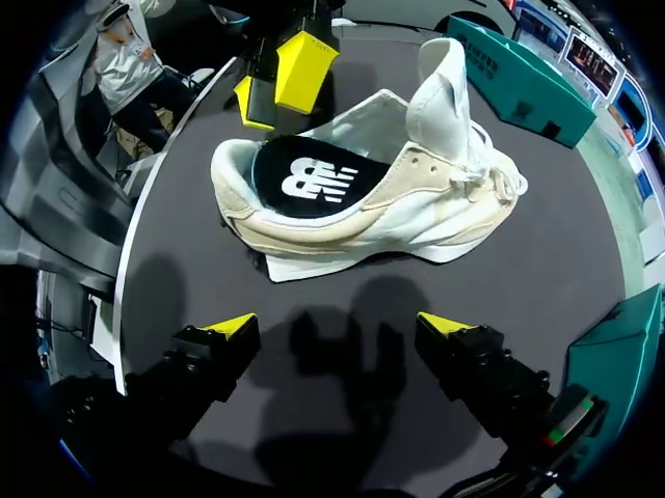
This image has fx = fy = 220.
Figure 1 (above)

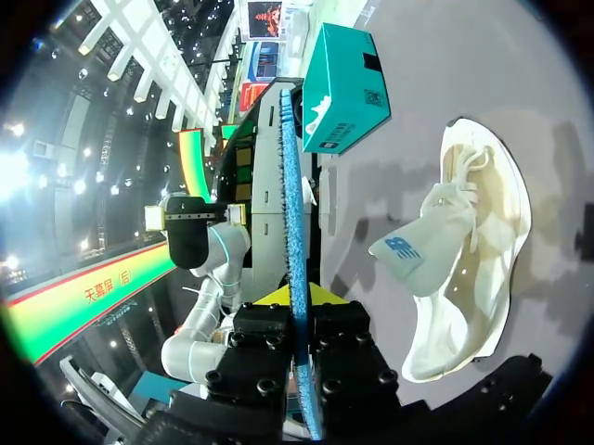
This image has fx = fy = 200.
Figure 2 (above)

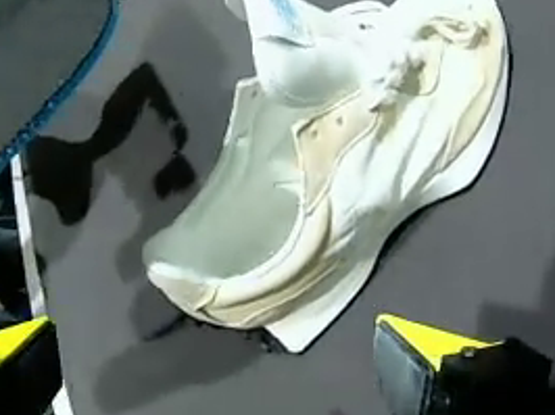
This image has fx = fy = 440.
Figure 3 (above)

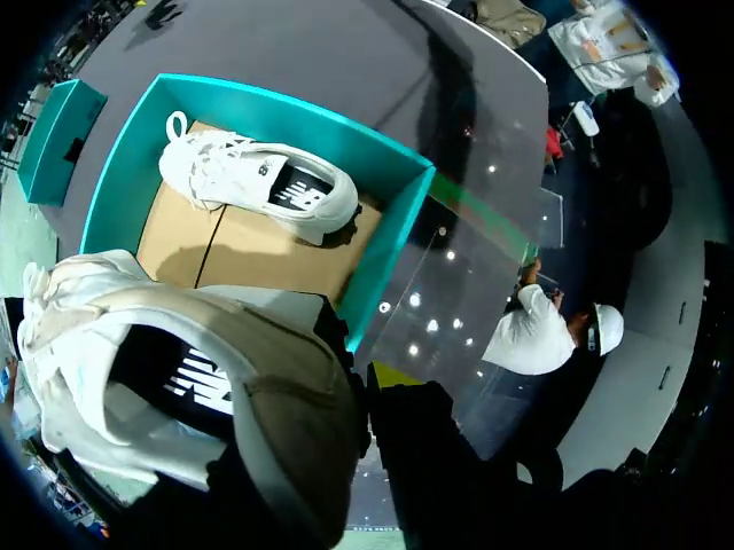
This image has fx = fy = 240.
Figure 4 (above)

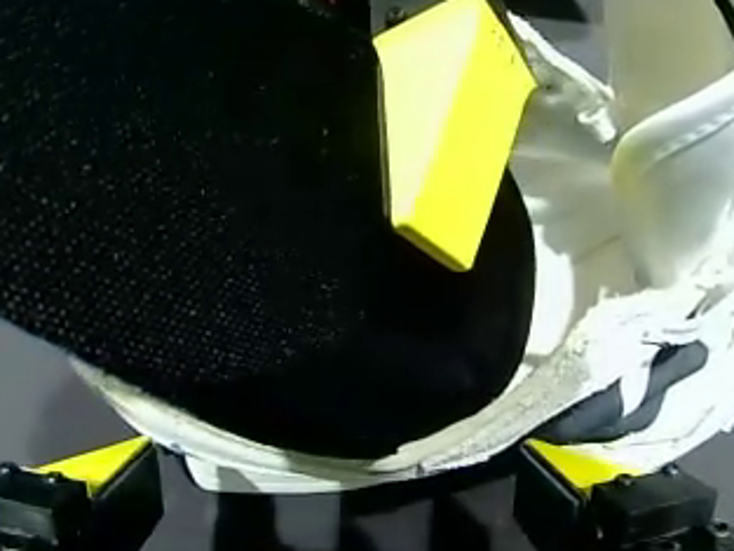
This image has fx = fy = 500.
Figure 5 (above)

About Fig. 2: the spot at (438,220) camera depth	13 centimetres
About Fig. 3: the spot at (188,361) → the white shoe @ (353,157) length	22 centimetres
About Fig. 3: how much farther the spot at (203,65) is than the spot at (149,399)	13 centimetres
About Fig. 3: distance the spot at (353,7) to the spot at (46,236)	49 centimetres
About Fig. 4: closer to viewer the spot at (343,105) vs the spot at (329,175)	The spot at (329,175)
